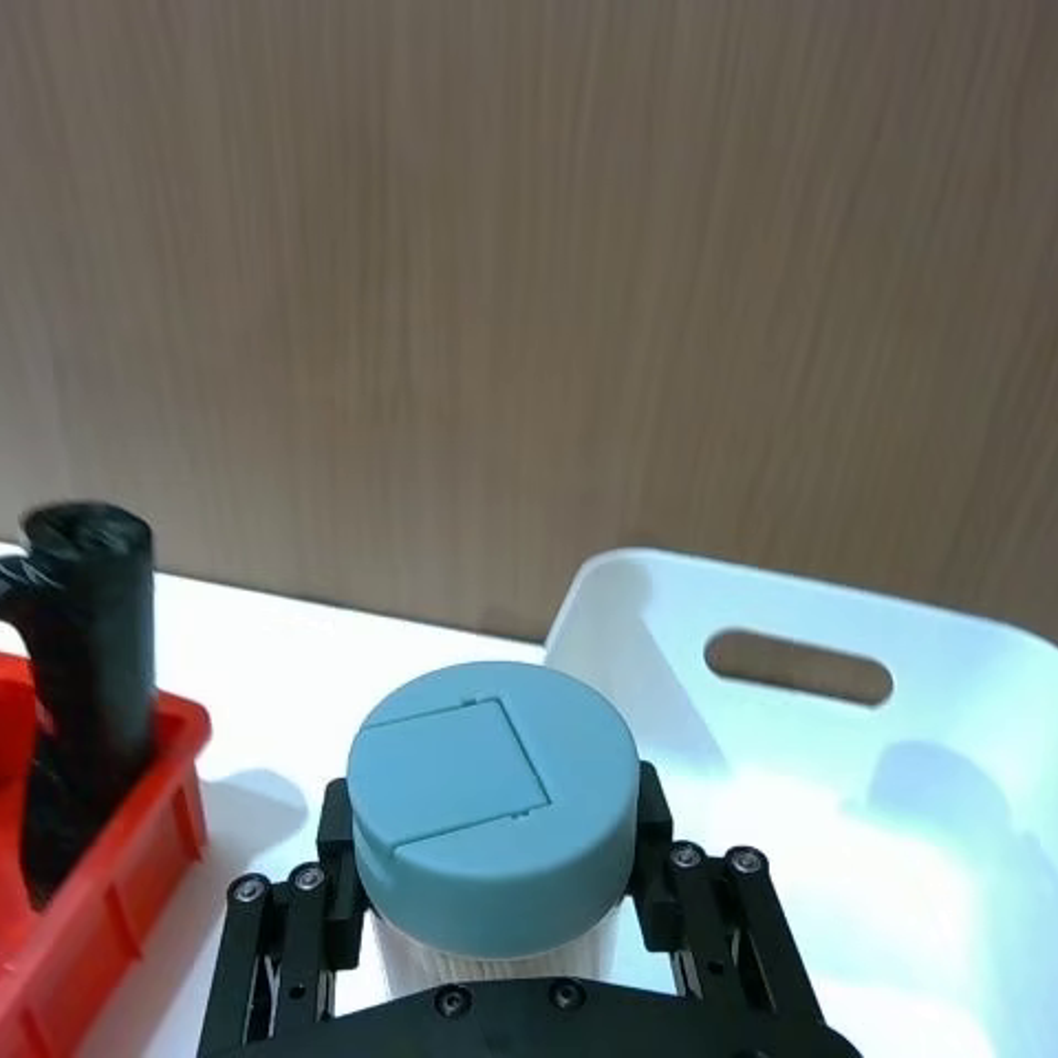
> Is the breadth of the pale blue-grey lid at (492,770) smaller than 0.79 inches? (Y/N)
N.
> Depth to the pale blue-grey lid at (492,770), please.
0.133 meters.
